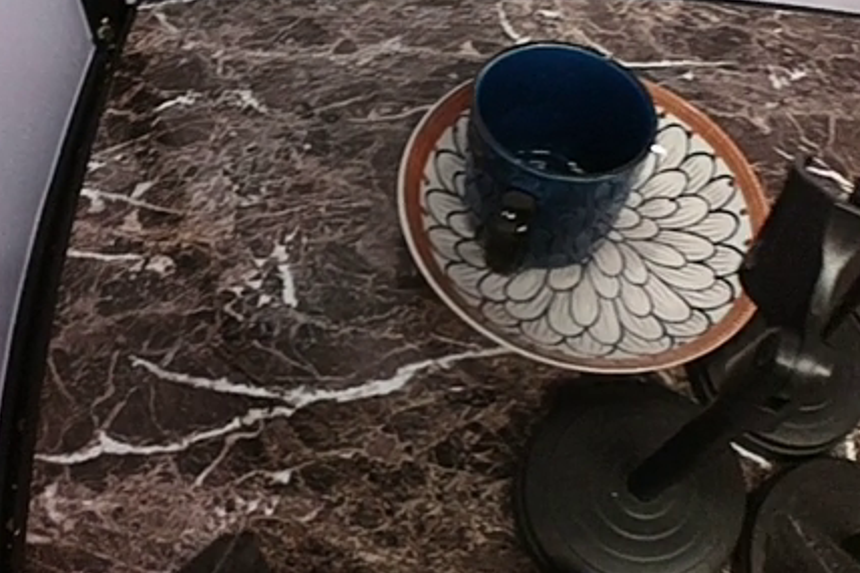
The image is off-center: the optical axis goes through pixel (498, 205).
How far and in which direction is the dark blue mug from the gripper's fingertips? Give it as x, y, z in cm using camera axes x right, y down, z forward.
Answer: (3.2, -9.8, 27.6)
